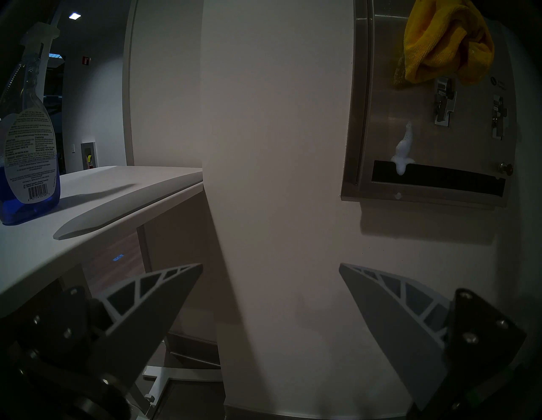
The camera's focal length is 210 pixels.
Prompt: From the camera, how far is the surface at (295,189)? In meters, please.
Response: 0.400 meters

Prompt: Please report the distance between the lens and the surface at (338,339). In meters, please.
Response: 0.491 meters

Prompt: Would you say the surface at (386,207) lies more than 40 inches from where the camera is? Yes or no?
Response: no

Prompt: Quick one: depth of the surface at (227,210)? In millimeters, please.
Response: 439 millimeters

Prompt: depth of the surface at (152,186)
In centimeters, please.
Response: 29.8 centimeters

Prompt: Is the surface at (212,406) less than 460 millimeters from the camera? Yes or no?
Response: no

